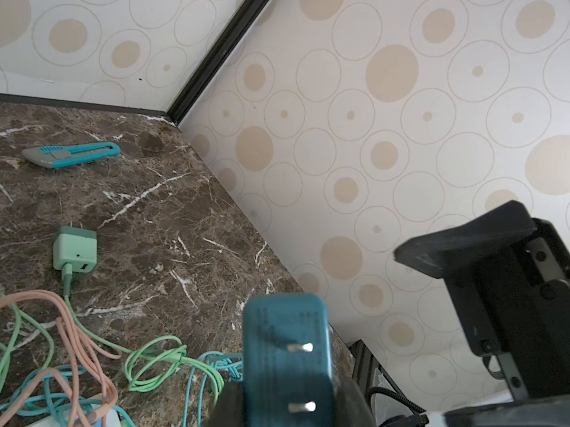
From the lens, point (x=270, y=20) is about 0.728 m away.
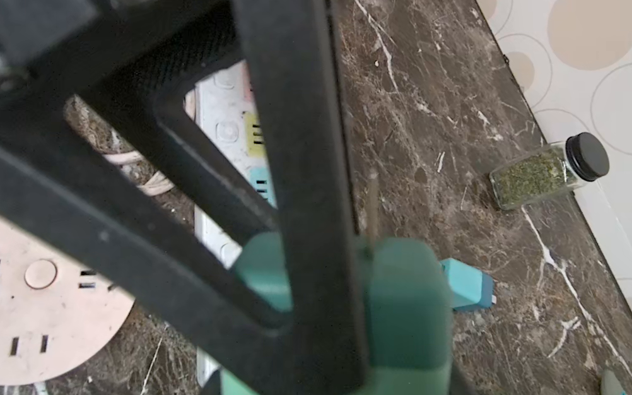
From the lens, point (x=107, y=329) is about 0.250 m away.
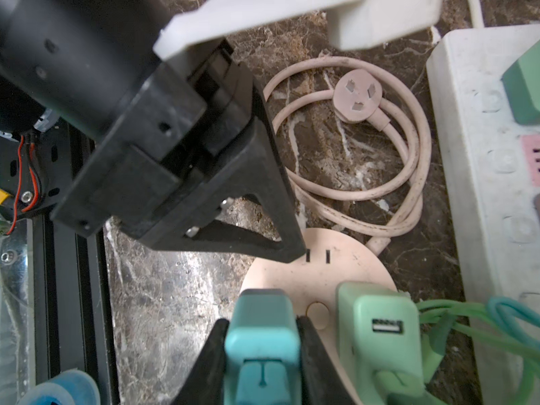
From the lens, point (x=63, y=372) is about 0.167 m away.
